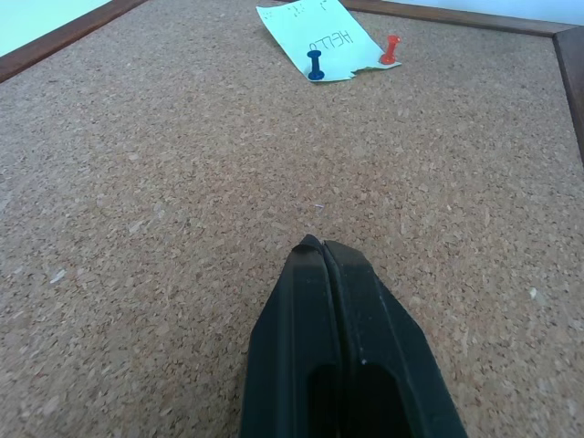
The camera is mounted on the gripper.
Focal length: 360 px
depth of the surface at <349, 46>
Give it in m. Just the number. 0.196
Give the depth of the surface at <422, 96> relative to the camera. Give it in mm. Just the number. 164
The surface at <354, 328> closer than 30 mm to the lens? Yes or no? No.
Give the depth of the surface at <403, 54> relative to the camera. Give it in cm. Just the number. 19.2
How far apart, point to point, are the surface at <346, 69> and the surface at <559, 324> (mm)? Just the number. 141
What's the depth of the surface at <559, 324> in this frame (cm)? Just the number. 9.3
